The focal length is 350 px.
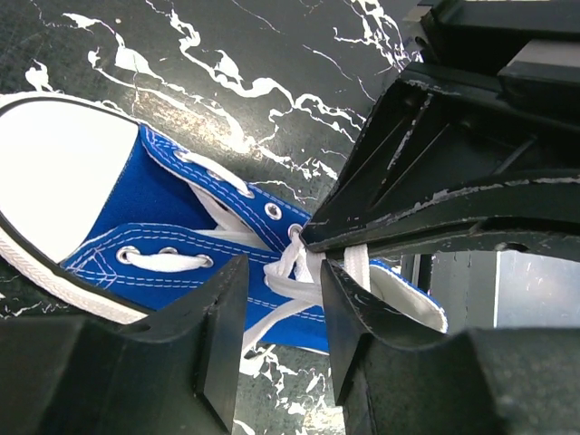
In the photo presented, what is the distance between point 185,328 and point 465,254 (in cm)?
36.6

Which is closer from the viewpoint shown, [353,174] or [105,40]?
[353,174]

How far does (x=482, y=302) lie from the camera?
0.382m

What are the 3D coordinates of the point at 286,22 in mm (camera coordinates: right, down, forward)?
(-3, -153, 271)

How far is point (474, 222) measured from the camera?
0.118m

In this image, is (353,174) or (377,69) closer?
(353,174)

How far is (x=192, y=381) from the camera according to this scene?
0.065 meters

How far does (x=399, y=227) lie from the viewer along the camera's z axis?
12.5 cm

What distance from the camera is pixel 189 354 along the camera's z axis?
2.45 inches

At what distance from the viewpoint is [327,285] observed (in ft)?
0.407

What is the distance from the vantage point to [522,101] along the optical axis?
94 mm

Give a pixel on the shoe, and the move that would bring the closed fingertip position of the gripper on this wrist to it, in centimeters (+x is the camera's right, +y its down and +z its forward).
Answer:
[154, 195], offset (-6.0, -3.1, 0.9)

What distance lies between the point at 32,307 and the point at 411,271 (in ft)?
0.968

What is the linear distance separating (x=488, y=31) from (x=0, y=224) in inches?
7.16

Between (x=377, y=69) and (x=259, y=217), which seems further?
(x=377, y=69)

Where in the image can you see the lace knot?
(299, 272)

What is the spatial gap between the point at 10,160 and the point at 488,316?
0.431m

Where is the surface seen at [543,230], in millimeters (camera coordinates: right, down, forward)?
(76, 3, 105)

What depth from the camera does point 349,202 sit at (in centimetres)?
14.4
